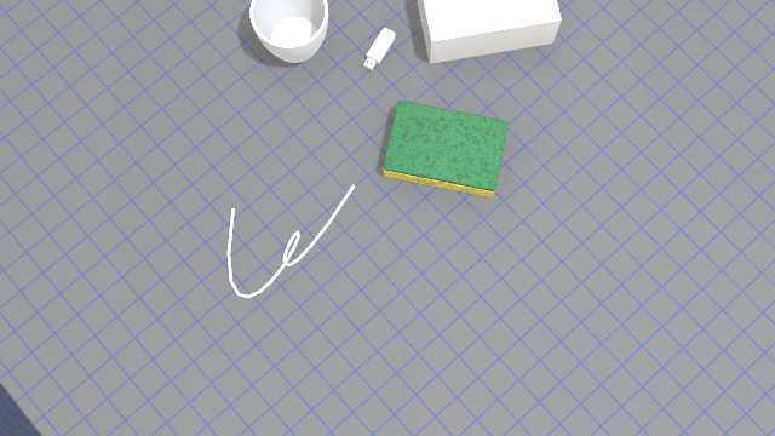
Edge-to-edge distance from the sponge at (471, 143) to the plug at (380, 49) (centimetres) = 5
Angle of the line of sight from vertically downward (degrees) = 14
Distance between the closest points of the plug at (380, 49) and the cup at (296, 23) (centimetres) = 4
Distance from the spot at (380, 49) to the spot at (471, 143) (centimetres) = 13
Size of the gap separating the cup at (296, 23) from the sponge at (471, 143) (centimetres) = 9
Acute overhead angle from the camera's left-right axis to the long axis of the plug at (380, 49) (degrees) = 60
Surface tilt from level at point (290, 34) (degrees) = 0
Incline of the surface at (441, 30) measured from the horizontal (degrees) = 0
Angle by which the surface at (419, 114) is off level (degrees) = 0
